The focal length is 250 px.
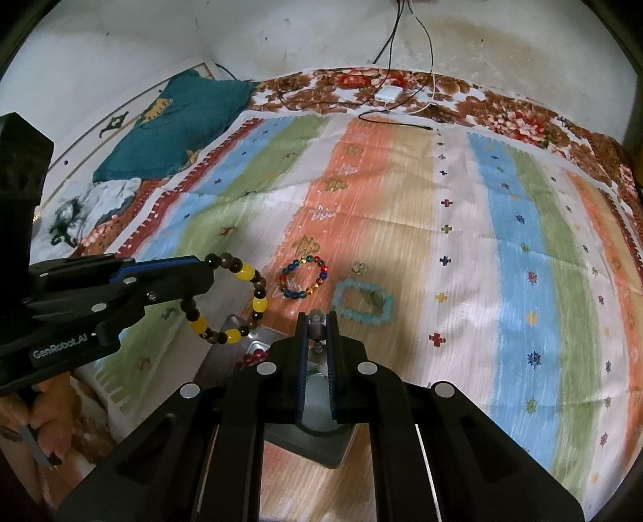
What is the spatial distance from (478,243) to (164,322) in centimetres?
45.2

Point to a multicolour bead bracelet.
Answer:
(304, 277)

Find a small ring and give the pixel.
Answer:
[358, 268]

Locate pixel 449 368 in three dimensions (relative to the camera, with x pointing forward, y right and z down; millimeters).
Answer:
(215, 134, 110)

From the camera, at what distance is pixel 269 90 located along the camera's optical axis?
2.601ft

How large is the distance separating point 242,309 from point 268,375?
0.760 feet

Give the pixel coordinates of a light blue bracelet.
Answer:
(364, 302)

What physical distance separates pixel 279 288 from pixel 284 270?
27 mm

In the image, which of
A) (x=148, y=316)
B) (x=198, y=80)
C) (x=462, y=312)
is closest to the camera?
(x=462, y=312)

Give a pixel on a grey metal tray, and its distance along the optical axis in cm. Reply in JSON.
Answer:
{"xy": [218, 356], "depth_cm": 20.7}

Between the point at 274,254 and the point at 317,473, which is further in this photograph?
the point at 274,254

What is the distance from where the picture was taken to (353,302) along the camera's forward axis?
282 mm

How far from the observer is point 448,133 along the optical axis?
0.510m

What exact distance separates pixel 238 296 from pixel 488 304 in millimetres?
315

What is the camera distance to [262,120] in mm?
678

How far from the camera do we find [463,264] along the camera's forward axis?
0.288 m

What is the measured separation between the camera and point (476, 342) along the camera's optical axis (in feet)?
0.741

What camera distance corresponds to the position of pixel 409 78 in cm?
68.2

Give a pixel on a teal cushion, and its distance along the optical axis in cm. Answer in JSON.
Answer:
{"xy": [181, 129], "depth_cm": 56.9}

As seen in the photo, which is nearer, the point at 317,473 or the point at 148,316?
the point at 317,473

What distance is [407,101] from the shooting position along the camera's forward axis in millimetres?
633

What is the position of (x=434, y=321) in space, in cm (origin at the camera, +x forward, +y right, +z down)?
(25.2, 12.8, 6.6)
